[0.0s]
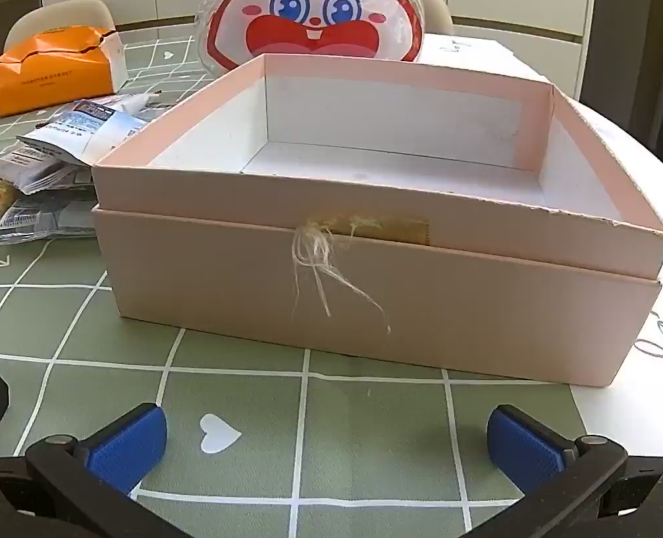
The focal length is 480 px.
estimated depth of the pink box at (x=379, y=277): 152 mm
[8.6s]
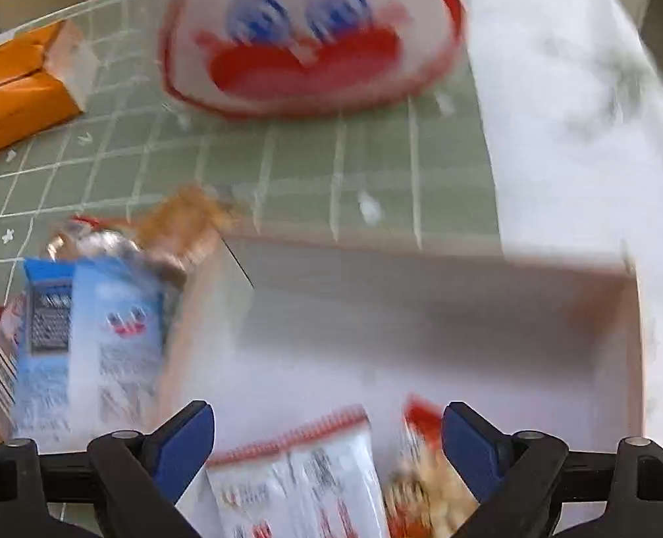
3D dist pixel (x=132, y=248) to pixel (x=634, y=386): 288 mm
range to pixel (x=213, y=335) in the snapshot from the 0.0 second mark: 181 mm
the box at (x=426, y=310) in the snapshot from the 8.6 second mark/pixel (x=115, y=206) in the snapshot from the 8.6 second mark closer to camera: the box at (x=426, y=310) in the snapshot from the 8.6 second mark
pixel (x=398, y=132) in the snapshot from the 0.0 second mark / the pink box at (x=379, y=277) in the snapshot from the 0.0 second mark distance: 191 mm
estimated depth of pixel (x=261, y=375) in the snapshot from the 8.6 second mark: 251 mm
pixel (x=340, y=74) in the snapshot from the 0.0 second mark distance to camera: 300 mm
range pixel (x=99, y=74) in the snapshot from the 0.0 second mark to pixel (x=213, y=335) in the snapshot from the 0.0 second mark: 434 mm
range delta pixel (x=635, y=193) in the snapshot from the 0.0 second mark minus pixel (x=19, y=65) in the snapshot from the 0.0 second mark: -287 mm
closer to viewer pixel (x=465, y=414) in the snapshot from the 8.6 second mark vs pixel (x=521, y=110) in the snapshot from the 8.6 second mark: pixel (x=465, y=414) in the snapshot from the 8.6 second mark
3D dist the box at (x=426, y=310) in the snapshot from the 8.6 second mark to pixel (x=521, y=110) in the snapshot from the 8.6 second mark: 167 mm
